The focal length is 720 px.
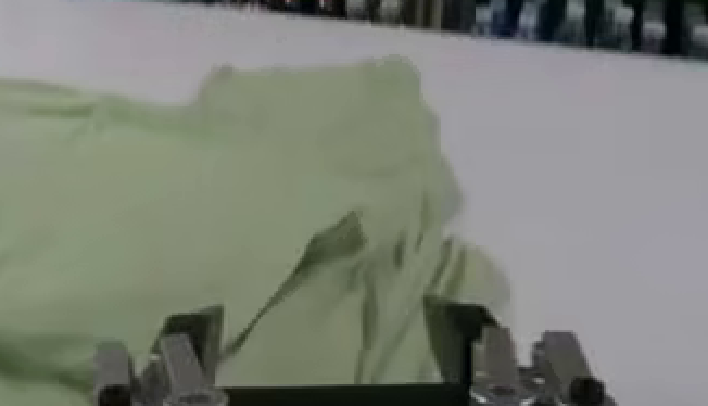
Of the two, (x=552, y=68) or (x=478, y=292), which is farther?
(x=552, y=68)

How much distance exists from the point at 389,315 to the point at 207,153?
0.198 metres

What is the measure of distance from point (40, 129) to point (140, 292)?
0.216 m

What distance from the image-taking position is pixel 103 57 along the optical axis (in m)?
0.629

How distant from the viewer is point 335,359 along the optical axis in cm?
33.7

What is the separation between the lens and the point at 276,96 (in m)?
0.560

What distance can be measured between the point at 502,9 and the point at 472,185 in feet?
3.341

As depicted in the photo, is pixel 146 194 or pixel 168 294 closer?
pixel 168 294

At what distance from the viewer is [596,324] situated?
1.201ft

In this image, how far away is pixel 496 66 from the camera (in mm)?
616

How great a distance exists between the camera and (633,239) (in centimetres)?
42.3

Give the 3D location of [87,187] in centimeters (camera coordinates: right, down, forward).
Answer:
(-17.2, -1.0, 45.4)

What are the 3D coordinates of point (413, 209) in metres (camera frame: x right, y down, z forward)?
(0.035, 0.003, 0.439)

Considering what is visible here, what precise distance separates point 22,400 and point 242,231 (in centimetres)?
15.0

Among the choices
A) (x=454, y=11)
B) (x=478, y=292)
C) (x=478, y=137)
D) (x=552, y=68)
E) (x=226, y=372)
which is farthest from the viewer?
(x=454, y=11)

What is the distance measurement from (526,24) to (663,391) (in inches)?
43.72

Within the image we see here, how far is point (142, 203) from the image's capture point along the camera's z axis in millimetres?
441

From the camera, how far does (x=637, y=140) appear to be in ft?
1.684

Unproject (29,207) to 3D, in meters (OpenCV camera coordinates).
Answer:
(-0.203, 0.003, 0.437)

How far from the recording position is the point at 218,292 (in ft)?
1.223

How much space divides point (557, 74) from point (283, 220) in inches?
11.62

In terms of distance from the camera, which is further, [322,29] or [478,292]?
[322,29]

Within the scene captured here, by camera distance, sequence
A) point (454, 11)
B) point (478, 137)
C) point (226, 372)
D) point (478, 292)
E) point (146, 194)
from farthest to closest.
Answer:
point (454, 11) → point (478, 137) → point (146, 194) → point (478, 292) → point (226, 372)
